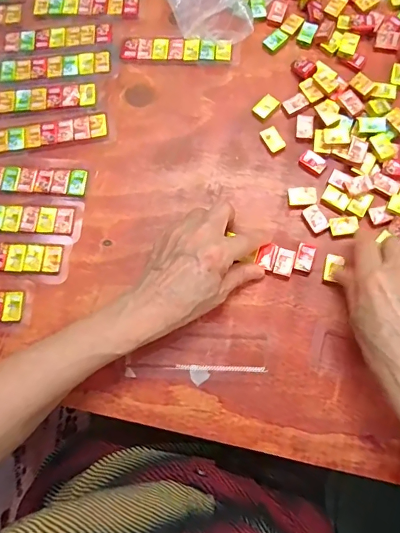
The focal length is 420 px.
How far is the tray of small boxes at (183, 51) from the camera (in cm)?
46.0
